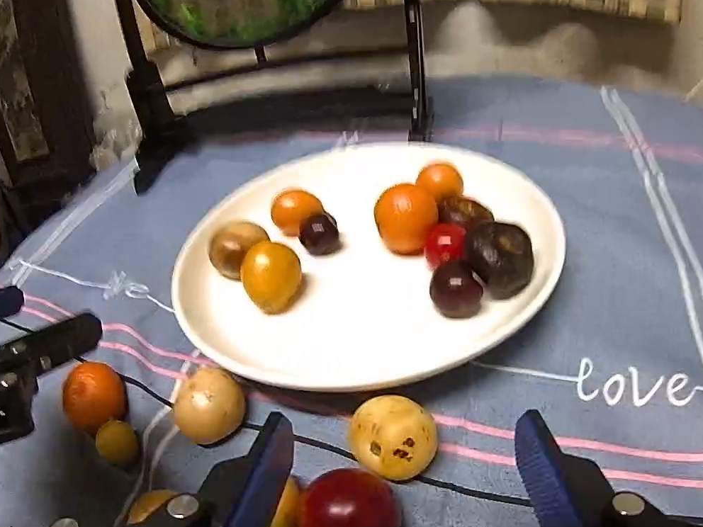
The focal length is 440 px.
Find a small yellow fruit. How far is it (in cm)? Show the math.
Location: (390, 429)
Endpoints: (356, 412), (430, 461)
Apparent size = sqrt((430 - 356)**2 + (461 - 412)**2) = 89 px
True size ~ 3.8 cm
Distance from the camera = focal length * true size / apparent size = 440 * 3.8 / 89 = 18.8 cm
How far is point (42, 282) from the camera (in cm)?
32.7
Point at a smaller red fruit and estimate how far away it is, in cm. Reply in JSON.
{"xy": [446, 237], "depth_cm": 26.3}
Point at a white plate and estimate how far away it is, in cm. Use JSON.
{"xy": [363, 324], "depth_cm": 25.5}
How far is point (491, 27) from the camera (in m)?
0.867
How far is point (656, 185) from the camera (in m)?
0.320
